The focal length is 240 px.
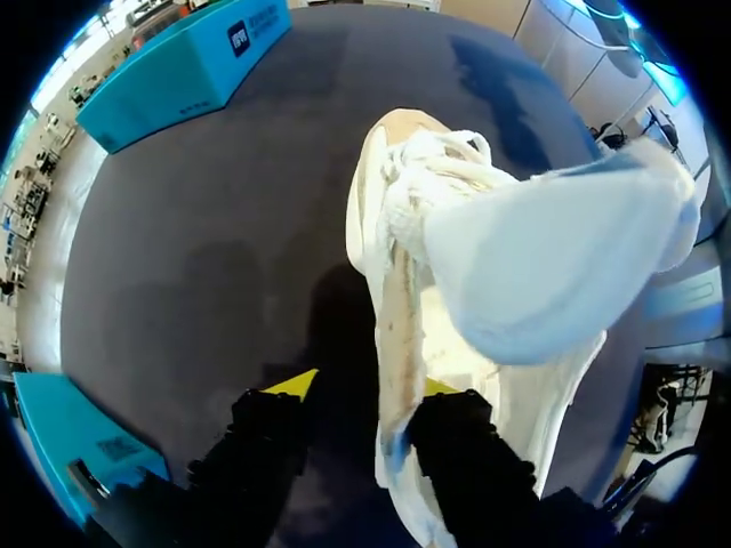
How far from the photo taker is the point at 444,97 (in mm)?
226

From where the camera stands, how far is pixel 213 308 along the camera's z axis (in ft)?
0.537

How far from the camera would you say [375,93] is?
22.1cm

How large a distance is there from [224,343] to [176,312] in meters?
0.059

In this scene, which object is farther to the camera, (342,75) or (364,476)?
(342,75)

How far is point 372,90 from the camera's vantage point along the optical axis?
0.222 metres

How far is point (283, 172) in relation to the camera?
0.628 feet

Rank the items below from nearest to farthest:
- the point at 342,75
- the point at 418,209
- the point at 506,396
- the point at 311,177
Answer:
the point at 418,209 < the point at 506,396 < the point at 311,177 < the point at 342,75

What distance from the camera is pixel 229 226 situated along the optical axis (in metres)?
0.179

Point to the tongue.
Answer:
[548,263]

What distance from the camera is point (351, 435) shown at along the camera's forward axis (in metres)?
0.148

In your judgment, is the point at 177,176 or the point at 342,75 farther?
the point at 342,75

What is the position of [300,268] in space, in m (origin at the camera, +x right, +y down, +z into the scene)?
(-0.046, -0.008, 0.173)

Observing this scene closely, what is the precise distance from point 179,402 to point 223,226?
0.529 ft

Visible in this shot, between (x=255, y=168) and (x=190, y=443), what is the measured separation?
0.862 ft

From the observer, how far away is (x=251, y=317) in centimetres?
16.4

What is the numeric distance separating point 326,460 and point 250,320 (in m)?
0.121

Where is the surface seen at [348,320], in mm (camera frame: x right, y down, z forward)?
(-10, 28, 166)
